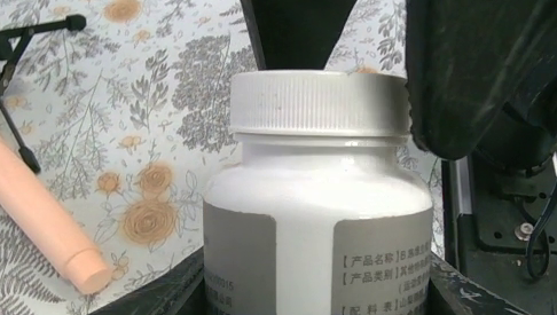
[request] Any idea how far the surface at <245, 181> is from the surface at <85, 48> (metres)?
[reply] around 0.499 m
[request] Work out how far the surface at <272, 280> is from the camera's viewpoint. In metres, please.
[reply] around 0.087 m
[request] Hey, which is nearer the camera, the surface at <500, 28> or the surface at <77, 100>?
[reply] the surface at <500, 28>
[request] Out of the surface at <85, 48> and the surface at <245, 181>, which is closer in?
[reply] the surface at <245, 181>
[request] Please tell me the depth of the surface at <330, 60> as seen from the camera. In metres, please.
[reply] around 0.502 m
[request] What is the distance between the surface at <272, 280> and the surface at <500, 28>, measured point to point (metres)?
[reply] around 0.059 m
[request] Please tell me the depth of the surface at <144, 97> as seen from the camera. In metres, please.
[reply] around 0.486 m
